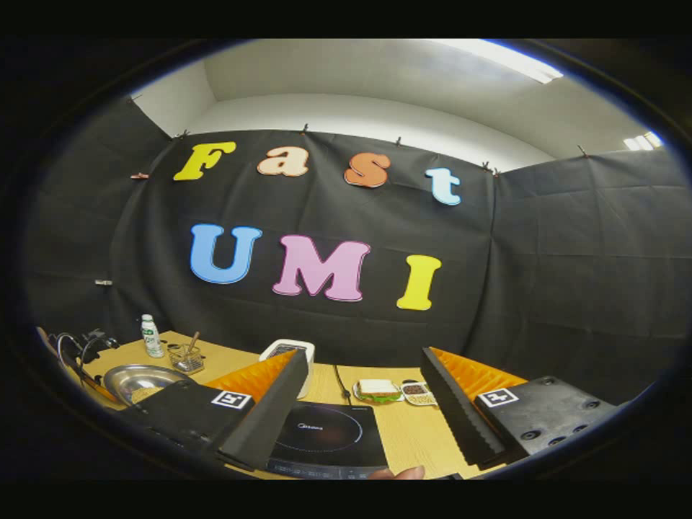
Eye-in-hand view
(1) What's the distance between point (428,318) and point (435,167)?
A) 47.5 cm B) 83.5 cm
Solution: B
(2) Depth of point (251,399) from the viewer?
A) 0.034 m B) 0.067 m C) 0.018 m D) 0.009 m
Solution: B
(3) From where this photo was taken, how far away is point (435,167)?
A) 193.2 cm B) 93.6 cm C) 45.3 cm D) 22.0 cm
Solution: B
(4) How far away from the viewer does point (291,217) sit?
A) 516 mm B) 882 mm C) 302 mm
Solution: B
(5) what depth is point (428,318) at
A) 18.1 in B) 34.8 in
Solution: B
